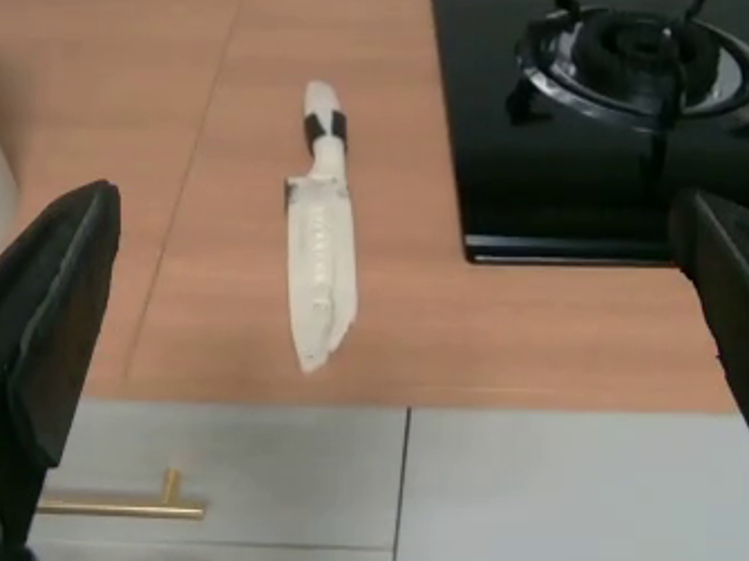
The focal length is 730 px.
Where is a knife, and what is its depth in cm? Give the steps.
Position in the image: (316, 193)
Edges: (289, 227), (352, 225)
Size in the image = √((352 − 289)² + (227 − 225)²) = 63 px
Actual size ≈ 4.0 cm
Distance = focal length × actual size ÷ size in the image = 730 × 4.0 ÷ 63 = 46.3 cm
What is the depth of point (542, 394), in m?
0.397
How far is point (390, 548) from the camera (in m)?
0.587
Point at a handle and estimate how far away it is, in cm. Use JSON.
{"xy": [153, 508], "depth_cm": 49.2}
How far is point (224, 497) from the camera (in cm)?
52.5
